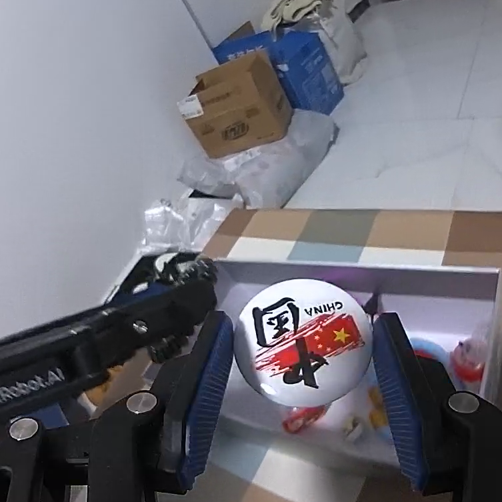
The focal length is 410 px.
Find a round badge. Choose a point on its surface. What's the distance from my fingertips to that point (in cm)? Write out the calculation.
Where the fingertips would meet: at (308, 330), depth ~ 12.9 cm
Round badge: at (302, 342), depth ~ 11.0 cm
Ahead = object depth - fingertip depth = 11.0 - 12.9 = -1.9 cm
Right of the fingertips ~ -0.2 cm
Down from the fingertips ~ -0.2 cm
Distance = sqrt(ahead**2 + right**2 + down**2) = sqrt((-1.9)**2 + (-0.2)**2 + (-0.2)**2) = 1.9 cm
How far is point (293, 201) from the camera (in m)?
1.123
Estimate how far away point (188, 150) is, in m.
1.229
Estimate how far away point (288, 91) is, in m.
1.247
